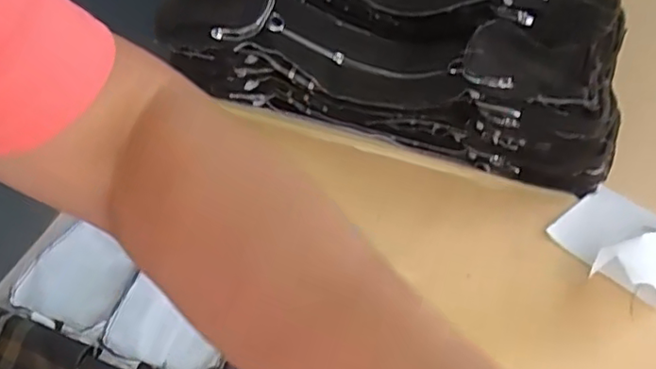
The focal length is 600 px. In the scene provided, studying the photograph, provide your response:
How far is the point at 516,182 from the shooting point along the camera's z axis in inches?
27.45

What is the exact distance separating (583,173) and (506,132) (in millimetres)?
89

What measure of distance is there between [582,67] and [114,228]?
21.99 inches

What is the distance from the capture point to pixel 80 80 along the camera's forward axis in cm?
23.2

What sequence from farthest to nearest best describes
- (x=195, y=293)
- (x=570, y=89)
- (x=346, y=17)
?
(x=346, y=17)
(x=570, y=89)
(x=195, y=293)

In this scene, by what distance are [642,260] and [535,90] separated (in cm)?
19.2

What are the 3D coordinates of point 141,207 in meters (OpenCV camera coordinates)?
(-0.078, 0.009, 0.244)

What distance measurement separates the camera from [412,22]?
0.77 metres

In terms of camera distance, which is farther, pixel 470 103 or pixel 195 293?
pixel 470 103

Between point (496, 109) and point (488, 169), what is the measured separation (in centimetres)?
8.2

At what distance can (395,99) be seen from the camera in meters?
0.71

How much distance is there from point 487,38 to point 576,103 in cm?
13.1

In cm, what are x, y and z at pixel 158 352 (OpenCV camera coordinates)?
(-14.7, 14.5, 51.3)

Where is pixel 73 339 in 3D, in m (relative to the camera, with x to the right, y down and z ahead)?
(-0.223, 0.135, 0.511)

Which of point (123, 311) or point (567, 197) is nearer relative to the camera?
point (123, 311)

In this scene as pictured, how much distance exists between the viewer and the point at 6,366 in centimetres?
49.5

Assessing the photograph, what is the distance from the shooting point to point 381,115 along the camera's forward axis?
2.346ft

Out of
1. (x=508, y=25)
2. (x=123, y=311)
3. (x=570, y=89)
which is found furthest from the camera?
(x=508, y=25)

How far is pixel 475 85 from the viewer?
655 millimetres

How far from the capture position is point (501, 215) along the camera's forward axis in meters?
0.67

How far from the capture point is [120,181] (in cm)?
24.5

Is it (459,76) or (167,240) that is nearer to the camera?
(167,240)

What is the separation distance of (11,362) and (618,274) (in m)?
0.56
